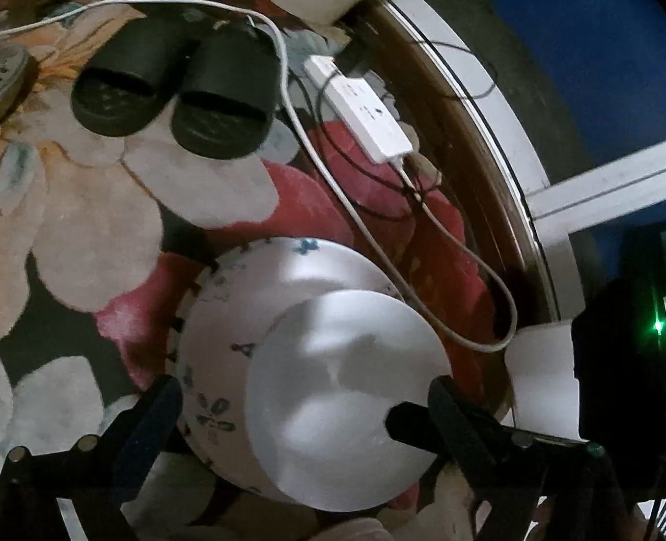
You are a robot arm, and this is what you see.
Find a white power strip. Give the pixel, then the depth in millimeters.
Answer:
column 366, row 112, 362 mm
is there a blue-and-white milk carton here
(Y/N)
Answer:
N.
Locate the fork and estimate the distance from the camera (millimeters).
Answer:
No fork in this image.
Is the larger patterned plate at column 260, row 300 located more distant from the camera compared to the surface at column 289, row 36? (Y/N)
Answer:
N.
